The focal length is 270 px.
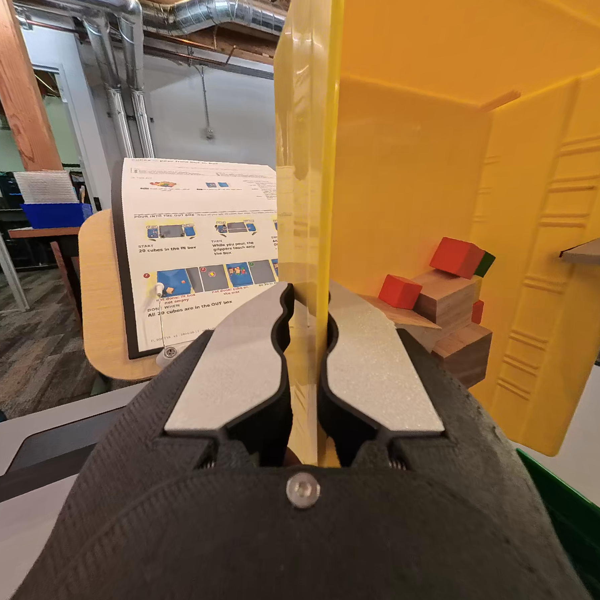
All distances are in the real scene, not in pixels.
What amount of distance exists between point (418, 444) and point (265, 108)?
5.275 meters

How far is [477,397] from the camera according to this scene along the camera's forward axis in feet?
0.754

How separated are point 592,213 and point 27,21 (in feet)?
14.079

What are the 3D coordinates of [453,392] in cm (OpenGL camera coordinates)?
(4.1, -2.5, -7.0)

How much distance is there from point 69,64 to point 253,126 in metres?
2.238

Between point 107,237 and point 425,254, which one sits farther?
point 107,237

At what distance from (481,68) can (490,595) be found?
0.836 feet

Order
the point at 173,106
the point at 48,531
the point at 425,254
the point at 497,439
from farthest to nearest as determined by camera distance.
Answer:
the point at 173,106 > the point at 48,531 > the point at 425,254 > the point at 497,439

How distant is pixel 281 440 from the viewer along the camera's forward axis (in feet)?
0.722

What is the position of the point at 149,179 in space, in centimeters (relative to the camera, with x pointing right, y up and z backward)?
(-23.6, 19.0, -43.2)

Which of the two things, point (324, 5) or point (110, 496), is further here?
point (324, 5)

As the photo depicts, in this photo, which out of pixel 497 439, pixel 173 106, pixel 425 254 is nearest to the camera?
pixel 497 439

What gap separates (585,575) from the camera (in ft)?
0.636

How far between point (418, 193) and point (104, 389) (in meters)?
1.990

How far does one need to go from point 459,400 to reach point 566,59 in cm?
23.4

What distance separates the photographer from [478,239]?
22.7 centimetres

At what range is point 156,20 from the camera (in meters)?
2.610

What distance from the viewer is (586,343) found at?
0.587 feet

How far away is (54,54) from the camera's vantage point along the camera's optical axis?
2.722 metres

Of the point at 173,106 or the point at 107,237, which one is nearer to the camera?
the point at 107,237

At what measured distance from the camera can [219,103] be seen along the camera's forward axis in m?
4.014

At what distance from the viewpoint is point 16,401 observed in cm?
157.8

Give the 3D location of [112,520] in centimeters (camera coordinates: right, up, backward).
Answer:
(-3.3, -3.9, -4.8)
